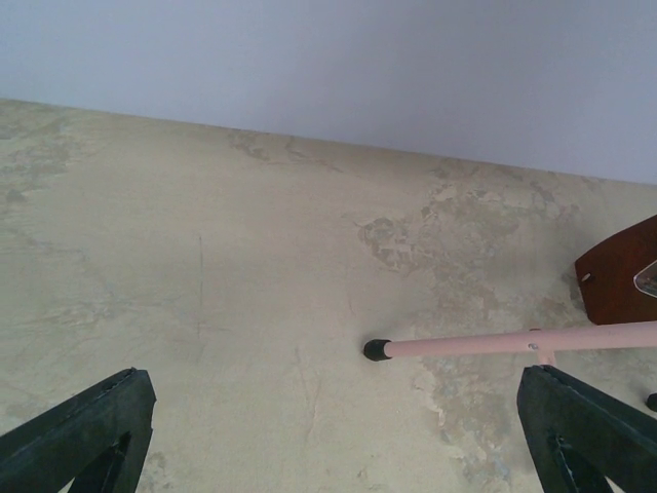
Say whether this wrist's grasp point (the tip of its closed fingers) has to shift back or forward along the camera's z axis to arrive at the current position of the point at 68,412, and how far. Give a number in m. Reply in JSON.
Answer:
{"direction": "back", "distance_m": 0.026}

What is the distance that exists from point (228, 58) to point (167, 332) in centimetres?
31.9

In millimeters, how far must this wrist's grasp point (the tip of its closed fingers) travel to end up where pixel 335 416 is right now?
261

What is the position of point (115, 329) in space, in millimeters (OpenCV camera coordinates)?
(-180, 68, 335)

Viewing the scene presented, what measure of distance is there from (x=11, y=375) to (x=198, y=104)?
356 millimetres

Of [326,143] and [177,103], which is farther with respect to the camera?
[326,143]

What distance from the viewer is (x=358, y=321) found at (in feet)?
1.30

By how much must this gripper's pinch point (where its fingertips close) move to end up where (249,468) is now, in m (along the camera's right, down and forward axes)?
(-0.060, 0.130, 0.199)

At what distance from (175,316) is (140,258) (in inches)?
2.89

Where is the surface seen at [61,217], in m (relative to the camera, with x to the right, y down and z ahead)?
(-0.263, -0.030, 0.388)

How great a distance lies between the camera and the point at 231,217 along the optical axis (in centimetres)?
44.2

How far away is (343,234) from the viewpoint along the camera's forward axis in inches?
18.35

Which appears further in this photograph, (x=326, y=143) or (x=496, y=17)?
(x=326, y=143)

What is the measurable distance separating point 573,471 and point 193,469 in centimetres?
27.9

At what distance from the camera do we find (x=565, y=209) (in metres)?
0.61

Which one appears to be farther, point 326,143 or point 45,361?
point 326,143

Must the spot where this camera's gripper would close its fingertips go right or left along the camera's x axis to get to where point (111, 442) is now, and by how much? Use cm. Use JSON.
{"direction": "left", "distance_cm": 4.4}

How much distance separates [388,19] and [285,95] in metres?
0.15

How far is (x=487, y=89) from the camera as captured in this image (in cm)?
54.2

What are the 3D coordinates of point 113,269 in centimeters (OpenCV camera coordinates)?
(-20.0, 2.0, 36.8)

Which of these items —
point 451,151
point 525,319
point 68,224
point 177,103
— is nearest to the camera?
point 68,224

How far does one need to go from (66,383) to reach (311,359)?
0.19m

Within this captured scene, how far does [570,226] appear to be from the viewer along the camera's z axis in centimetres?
59.0

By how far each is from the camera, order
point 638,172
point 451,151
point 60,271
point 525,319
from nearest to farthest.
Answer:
point 60,271 < point 525,319 < point 451,151 < point 638,172

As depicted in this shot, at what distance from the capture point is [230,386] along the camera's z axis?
1.076 ft

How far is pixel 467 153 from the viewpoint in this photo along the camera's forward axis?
0.63 metres

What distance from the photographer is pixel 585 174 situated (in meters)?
0.69
